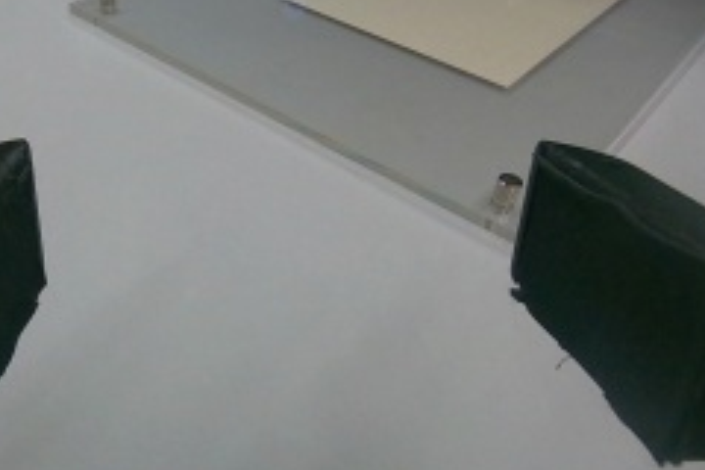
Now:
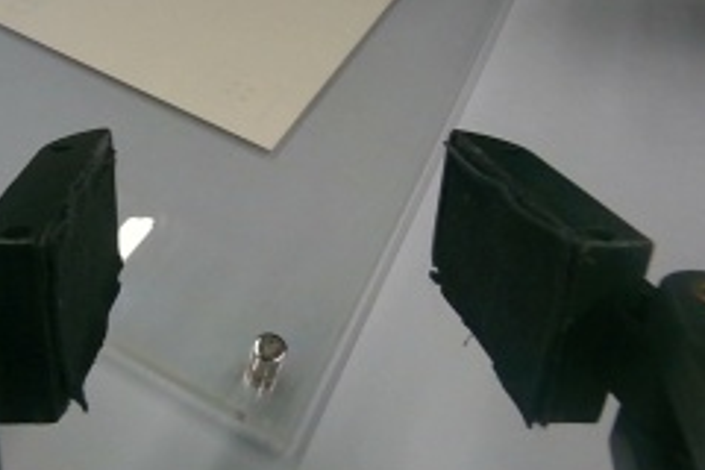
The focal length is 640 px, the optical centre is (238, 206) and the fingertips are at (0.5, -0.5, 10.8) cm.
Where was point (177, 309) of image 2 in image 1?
[438, 164]
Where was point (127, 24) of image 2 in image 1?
[392, 10]
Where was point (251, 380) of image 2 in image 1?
[494, 208]
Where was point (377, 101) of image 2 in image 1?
[596, 68]
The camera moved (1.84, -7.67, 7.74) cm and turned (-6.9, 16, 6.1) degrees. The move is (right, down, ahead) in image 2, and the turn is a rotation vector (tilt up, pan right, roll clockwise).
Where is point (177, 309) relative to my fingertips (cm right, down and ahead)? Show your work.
In image 1: (438, 164)
Lens distortion: small
Without the rotation = (438, 164) rotated by (6.9, -16, -6.1) degrees = (246, 78)
Shift in y = 78 - 309 = -231 px
Pixels from centre = 78 - 206 = -128 px
Depth = (focal length × move down - pixels from centre × move ahead) / shift = (640 × (-7.67) - (-128) × 7.74) / (-231) = (-4908.8 - (-990.72)) / (-231) = -3918.08 / (-231) = 17.0 cm
Right of the camera = (x - centre x) × depth / focal length = (177 - 238) × 17.0 / 640 = -1.6 cm
Down from the camera = (y - centre y) × depth / focal length = (309 - 206) × 17.0 / 640 = 2.7 cm
From the fingertips = (right, down, depth) - fingertips = (-1.6, 2.7, 17.0) - (0.5, -0.5, 10.8) = (-2.1, 3.2, 6.2) cm
Between the fingers? no
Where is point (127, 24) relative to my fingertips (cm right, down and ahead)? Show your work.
In image 1: (392, 10)
Lens distortion: small
Without the rotation = (392, 10) rotated by (6.9, -16, -6.1) degrees = (187, -79)
Shift in y = -79 - 24 = -103 px
Pixels from centre = -79 - 206 = -285 px
Depth = (focal length × move down - pixels from centre × move ahead) / shift = (640 × (-7.67) - (-285) × 7.74) / (-103) = (-4908.8 - (-2205.9)) / (-103) = -2702.9 / (-103) = 26.2 cm
Right of the camera = (x - centre x) × depth / focal length = (127 - 238) × 26.2 / 640 = -4.5 cm
Down from the camera = (y - centre y) × depth / focal length = (24 - 206) × 26.2 / 640 = -7.5 cm
From the fingertips = (right, down, depth) - fingertips = (-4.5, -7.5, 26.2) - (0.5, -0.5, 10.8) = (-5.0, -7.0, 15.4) cm
Between the fingers? no
